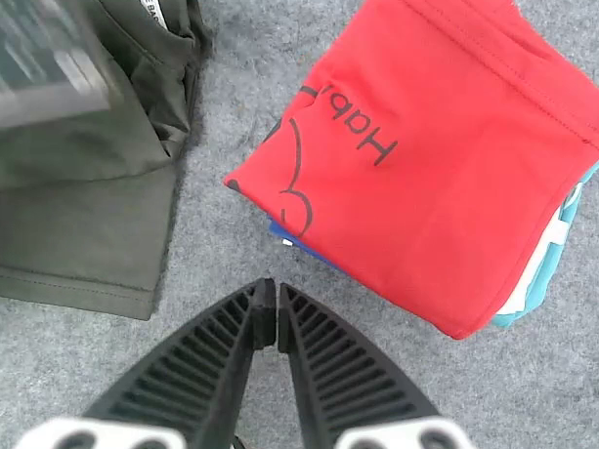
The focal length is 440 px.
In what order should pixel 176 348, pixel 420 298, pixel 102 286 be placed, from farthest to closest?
pixel 102 286
pixel 420 298
pixel 176 348

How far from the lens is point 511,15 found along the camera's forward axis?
0.227 metres

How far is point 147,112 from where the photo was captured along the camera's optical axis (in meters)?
0.267

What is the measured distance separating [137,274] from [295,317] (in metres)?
0.178

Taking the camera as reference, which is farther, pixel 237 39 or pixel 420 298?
pixel 237 39

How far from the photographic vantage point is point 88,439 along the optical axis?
0.072m

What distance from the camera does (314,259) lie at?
0.935ft

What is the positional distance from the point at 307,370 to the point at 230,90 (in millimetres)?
219

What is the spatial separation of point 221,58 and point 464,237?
18.2 cm

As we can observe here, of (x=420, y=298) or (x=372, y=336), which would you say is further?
(x=372, y=336)

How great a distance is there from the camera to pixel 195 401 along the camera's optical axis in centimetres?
8.8

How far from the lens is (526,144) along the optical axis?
0.224m

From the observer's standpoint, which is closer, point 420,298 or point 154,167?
point 420,298

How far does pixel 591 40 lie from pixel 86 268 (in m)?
0.377

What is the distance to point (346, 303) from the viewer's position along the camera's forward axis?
0.288 metres

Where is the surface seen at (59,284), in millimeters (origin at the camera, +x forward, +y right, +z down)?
(264, -142, 35)

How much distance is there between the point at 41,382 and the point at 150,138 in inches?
6.23

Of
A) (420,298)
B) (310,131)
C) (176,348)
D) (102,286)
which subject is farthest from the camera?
(102,286)

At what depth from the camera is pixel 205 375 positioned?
9.6 centimetres

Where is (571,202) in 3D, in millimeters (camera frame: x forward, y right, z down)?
(253, 157, -13)

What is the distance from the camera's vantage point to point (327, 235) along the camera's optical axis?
218 millimetres

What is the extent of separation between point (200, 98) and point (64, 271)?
0.436 ft

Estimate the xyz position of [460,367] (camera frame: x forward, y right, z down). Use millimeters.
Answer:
(298, 109, 97)
